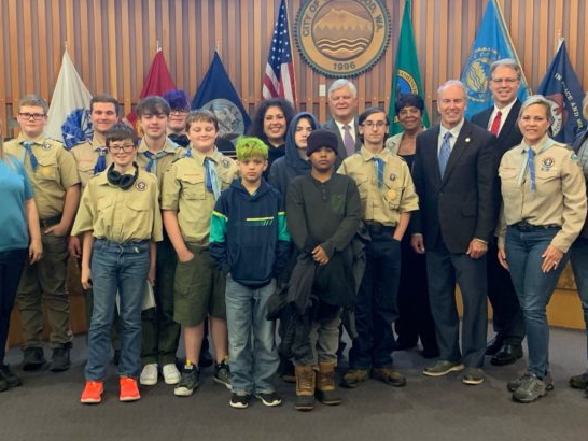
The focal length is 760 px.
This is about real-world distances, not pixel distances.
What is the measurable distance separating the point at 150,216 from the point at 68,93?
3646mm

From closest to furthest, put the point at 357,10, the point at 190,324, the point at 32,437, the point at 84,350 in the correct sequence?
1. the point at 32,437
2. the point at 190,324
3. the point at 84,350
4. the point at 357,10

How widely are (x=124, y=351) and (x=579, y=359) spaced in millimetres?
2529

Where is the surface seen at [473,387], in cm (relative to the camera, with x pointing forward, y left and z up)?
(386, -89, -84)

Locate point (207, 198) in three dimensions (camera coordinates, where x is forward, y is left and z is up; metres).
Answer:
(3.73, 0.43, 0.11)

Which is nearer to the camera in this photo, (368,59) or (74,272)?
(74,272)

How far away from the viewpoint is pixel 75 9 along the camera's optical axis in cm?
693

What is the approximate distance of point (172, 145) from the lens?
393 centimetres

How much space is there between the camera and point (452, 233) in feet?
12.6

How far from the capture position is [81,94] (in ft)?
22.7

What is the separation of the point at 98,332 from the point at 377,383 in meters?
1.42

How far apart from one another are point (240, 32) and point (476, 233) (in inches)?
161

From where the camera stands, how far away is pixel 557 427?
333cm

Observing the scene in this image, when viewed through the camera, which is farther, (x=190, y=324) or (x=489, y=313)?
(x=489, y=313)

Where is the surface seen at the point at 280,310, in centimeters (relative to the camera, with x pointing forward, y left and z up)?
(345, 6, -41)

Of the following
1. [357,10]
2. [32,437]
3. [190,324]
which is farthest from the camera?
[357,10]

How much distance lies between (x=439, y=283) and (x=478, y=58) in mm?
3502

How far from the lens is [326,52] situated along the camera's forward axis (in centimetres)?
714

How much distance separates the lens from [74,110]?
6.86 metres

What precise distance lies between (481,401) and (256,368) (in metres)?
1.07

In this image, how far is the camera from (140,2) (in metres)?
7.08

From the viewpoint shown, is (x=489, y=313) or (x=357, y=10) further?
(x=357, y=10)

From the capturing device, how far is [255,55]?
7.21 metres
